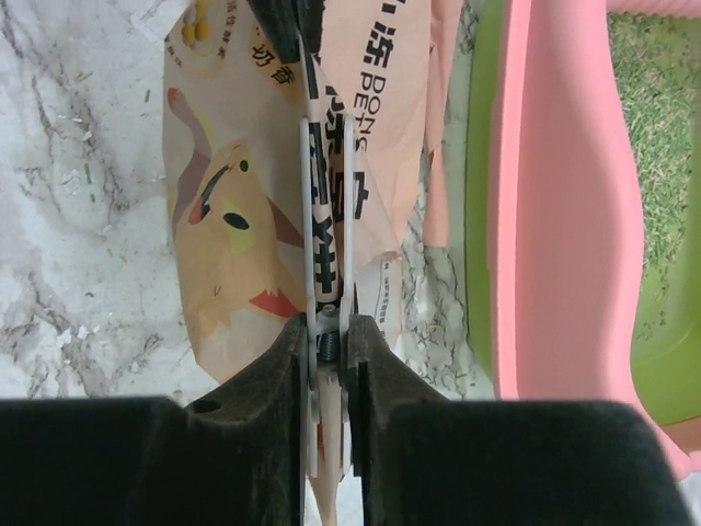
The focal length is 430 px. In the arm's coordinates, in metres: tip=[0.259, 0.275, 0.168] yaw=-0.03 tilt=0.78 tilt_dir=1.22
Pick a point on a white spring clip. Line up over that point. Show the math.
White spring clip: at (309, 252)
Spot straight below the gripper: (332, 317)
Gap right in the picture ≈ -0.010 m
Gap up in the picture ≈ 0.024 m
Picture right, in the arm's axes = (cos(yaw), sin(yaw)) = (cos(-0.03), sin(-0.03)) = (1.000, -0.030)
Picture up, in the arm's axes = (-sin(yaw), cos(yaw)) = (0.030, 1.000)
Move = gap right × picture right + gap up × picture up = -0.010 × (1.000, -0.030) + 0.024 × (0.030, 1.000) = (-0.009, 0.024) m
Target = tip + move = (0.259, 0.275) + (-0.009, 0.024) = (0.250, 0.299) m
Length of the move = √((-0.009)² + 0.024²) = 0.026 m
Lined up to begin with (within 0.02 m)? 0.026 ≥ 0.02, so no
